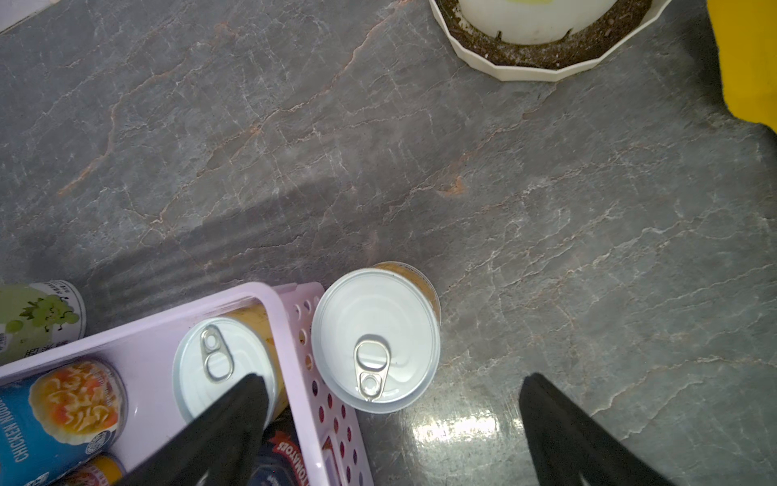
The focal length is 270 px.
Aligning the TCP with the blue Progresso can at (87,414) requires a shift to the left.
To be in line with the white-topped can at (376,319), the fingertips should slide 0.8cm left.
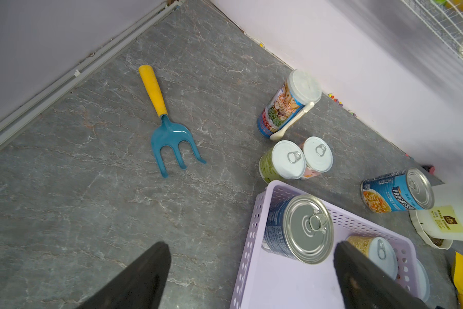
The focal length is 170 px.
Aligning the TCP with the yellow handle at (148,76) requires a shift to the left.
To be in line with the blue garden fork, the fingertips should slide 14.2cm left.
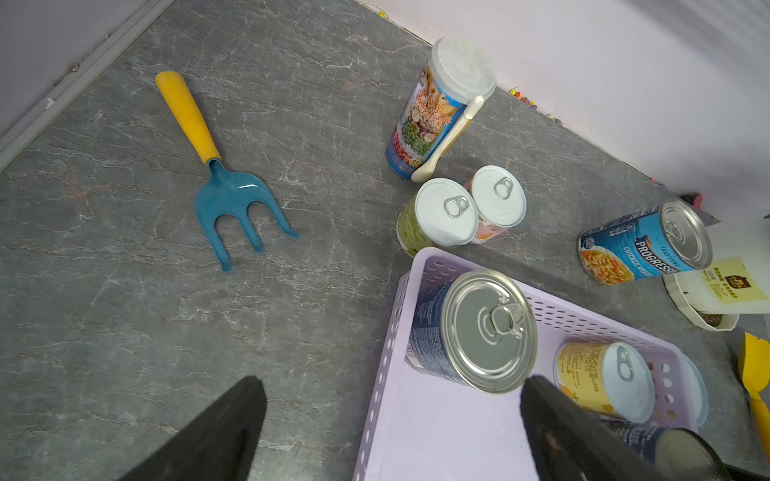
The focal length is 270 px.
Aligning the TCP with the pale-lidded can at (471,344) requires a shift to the right.
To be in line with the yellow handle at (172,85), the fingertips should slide 22.3cm left.
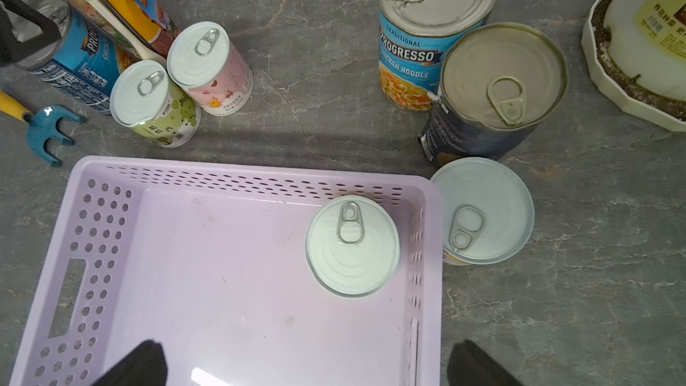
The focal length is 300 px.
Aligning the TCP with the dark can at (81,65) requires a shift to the left.
